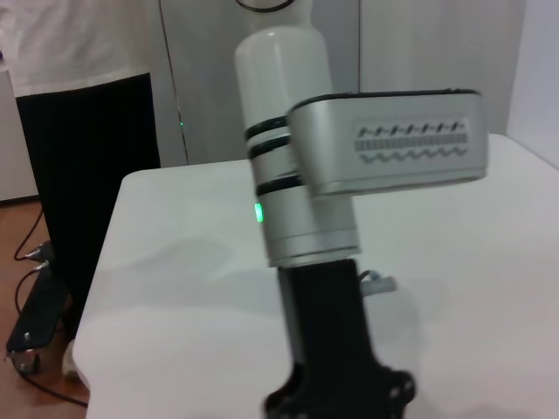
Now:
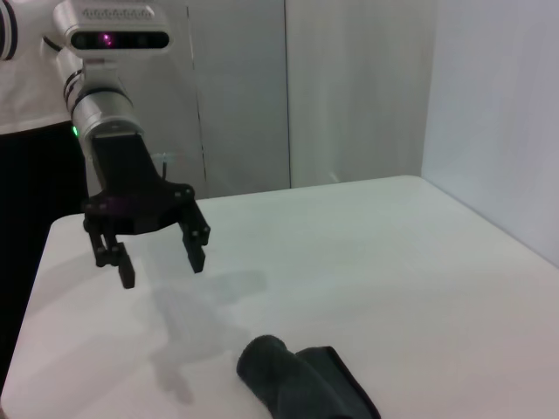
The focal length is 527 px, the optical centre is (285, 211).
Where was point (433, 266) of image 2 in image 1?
[518, 235]
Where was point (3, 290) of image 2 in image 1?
[81, 239]
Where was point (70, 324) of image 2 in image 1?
[139, 279]
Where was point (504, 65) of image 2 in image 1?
out of view
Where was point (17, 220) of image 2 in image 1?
[92, 173]
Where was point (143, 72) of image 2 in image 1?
[213, 23]
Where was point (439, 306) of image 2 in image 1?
[524, 280]
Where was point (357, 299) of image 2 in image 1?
[432, 268]
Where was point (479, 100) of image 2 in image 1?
out of view
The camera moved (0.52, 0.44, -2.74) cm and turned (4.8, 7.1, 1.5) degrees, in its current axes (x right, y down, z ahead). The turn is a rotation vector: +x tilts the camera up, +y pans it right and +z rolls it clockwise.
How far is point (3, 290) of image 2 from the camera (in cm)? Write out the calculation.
Same point in image 1: (81, 239)
Lens distortion: small
Corrected for the turn = (81, 239) rotated by (-4.8, -7.1, -1.5) degrees = (1, 293)
Parallax in y = 293 - 290 = 3 px, too small to triangulate
Depth ≈ 123.7 cm
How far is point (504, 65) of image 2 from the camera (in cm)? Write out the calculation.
Same point in image 1: out of view, so can't triangulate
Depth ≈ 66.3 cm
